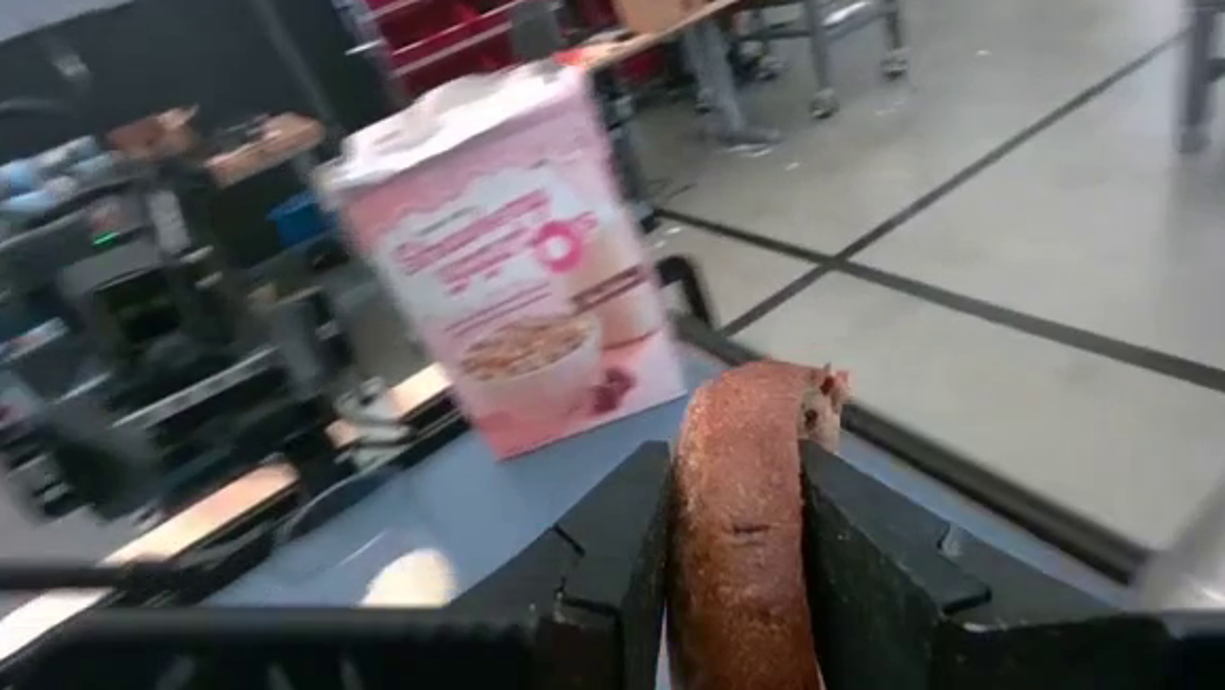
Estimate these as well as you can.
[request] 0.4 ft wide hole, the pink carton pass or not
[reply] No
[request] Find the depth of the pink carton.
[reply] About 1.7 ft
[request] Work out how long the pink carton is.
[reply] About 1.0 ft
